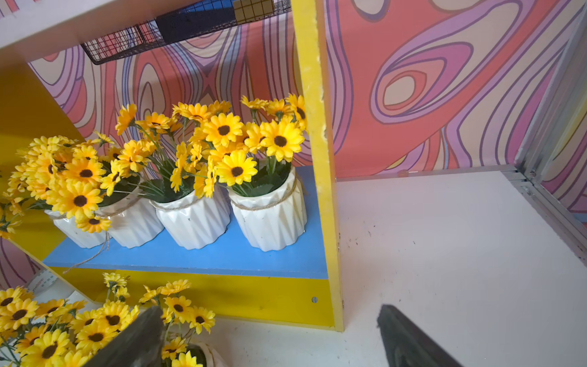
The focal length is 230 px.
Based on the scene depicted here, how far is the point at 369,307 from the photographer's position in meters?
0.357

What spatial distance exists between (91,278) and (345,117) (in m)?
0.626

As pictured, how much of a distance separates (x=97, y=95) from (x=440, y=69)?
846mm

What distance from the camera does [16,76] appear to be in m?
0.340

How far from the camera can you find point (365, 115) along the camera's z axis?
546mm

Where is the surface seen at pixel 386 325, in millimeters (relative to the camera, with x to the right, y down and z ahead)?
(36, 52, 92)

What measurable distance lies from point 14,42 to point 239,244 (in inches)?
10.48

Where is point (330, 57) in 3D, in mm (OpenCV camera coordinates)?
(76, -250, 497)

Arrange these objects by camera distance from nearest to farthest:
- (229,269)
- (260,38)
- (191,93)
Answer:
1. (229,269)
2. (260,38)
3. (191,93)

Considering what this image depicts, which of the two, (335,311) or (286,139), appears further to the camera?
(335,311)

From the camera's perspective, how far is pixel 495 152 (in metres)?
0.555

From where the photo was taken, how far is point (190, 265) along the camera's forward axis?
0.297 m

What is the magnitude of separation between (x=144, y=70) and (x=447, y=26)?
0.659 meters

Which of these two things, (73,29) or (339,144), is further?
(339,144)

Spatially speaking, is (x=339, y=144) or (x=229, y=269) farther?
(x=339, y=144)

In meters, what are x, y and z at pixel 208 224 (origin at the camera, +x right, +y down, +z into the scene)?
(-0.118, 0.053, 0.301)

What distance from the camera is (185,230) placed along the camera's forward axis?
0.291 m

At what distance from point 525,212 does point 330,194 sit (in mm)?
457

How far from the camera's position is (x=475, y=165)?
0.578 m

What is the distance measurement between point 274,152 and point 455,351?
0.334 meters

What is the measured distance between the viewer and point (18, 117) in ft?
1.119

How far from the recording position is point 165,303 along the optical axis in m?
0.272

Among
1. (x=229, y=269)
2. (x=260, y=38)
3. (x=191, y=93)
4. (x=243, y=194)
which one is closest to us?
(x=243, y=194)
